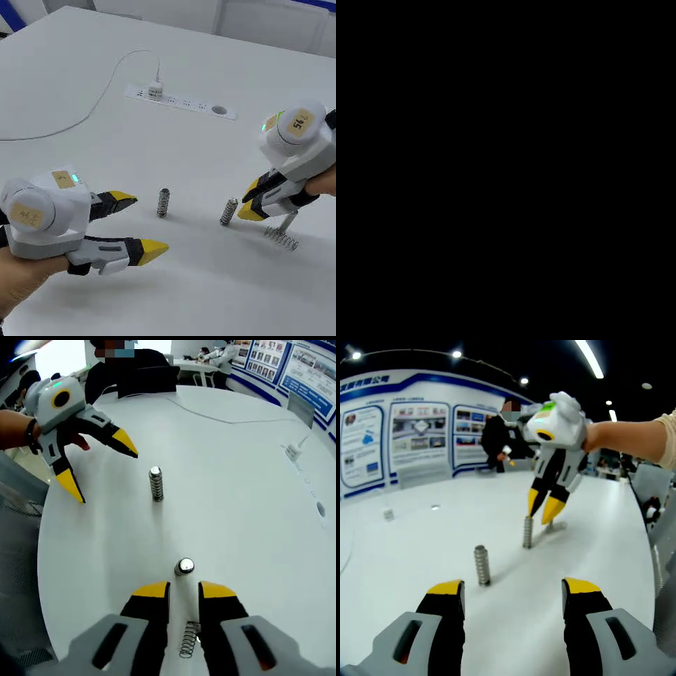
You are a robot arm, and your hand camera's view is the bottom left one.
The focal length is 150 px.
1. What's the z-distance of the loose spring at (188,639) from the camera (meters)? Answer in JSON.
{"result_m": 0.120}
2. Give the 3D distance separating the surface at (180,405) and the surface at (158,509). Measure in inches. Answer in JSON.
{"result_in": 14.2}
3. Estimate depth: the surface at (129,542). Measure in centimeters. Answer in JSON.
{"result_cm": 18.1}
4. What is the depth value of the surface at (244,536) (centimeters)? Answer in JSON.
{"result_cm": 18.4}
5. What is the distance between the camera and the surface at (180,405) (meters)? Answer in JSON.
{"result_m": 0.371}
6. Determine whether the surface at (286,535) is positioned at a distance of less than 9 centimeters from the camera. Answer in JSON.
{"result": false}
